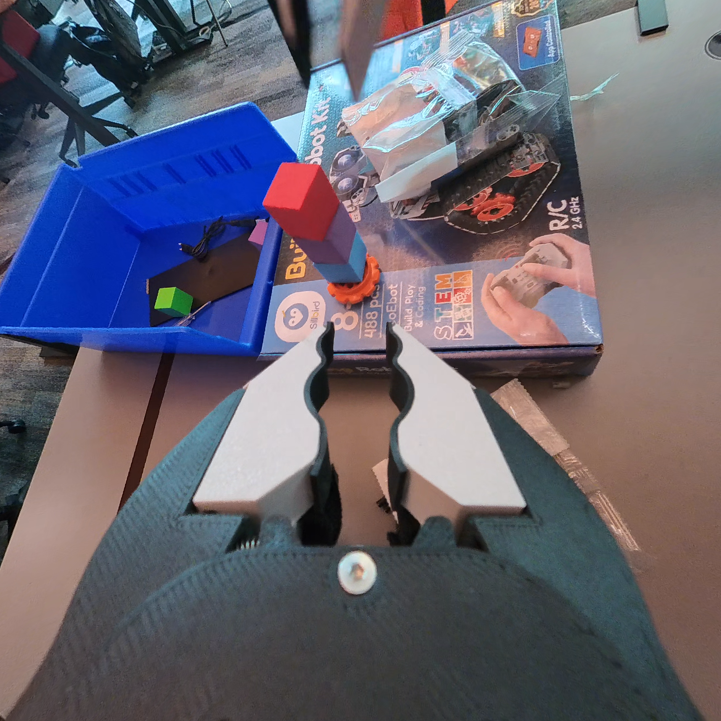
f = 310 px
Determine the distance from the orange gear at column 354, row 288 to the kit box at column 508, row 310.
~99 mm

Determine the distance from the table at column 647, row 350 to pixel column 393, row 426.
~222 mm

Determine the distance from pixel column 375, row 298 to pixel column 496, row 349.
~87 mm

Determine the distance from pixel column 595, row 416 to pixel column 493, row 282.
~113 mm

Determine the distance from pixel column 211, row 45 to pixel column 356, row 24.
~2966 mm

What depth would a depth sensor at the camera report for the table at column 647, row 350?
~205 mm

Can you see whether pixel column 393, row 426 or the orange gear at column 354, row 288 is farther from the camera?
The orange gear at column 354, row 288

